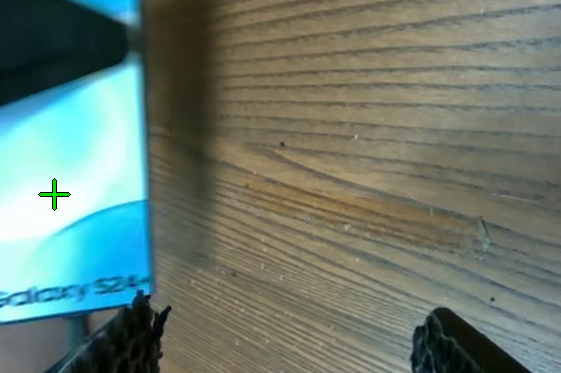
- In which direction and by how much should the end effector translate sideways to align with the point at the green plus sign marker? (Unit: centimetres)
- Left 10.7 centimetres.
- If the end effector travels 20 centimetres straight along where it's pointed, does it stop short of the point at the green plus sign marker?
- No.
